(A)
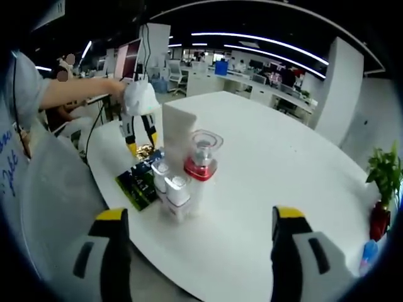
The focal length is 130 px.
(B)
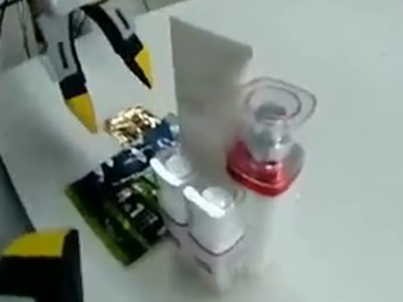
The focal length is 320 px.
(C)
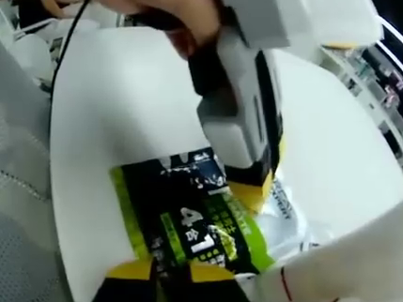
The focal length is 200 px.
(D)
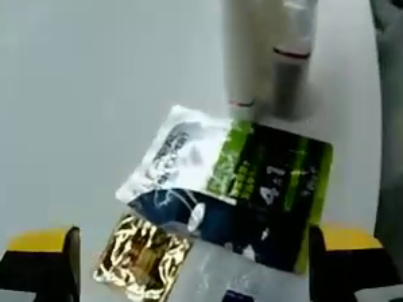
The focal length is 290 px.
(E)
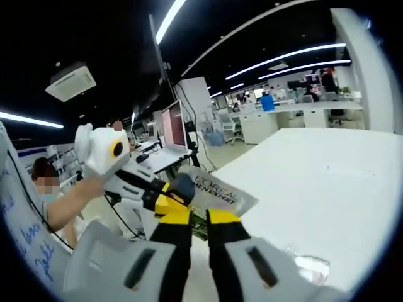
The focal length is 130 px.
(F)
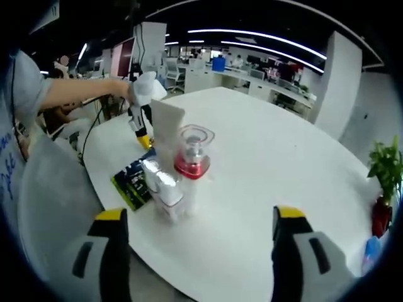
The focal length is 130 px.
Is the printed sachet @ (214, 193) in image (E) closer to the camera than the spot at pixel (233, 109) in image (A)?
Yes
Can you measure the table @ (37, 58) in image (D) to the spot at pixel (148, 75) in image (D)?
Around 20.7 cm
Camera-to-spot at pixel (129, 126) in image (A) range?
Around 28.7 cm
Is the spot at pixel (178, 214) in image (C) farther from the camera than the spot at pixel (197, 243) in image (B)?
No
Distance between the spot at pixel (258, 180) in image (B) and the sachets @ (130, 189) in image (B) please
Around 18.3 cm
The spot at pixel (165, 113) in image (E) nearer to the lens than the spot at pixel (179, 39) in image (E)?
Yes
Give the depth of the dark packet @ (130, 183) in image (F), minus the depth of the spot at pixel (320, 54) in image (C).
-178.6 cm
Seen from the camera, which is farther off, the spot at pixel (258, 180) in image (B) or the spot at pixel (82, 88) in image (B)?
The spot at pixel (82, 88) in image (B)
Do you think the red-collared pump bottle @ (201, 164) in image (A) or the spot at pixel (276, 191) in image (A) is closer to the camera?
The red-collared pump bottle @ (201, 164) in image (A)
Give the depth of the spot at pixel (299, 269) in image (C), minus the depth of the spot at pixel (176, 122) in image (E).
-54.4 cm
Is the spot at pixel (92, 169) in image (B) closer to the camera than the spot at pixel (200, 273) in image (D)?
No
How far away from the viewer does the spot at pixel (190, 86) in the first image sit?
Around 284.5 cm
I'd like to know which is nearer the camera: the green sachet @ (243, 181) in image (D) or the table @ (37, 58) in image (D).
The green sachet
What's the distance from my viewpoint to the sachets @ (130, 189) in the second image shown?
Around 31.6 cm
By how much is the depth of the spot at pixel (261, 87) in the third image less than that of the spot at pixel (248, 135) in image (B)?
2.7 cm
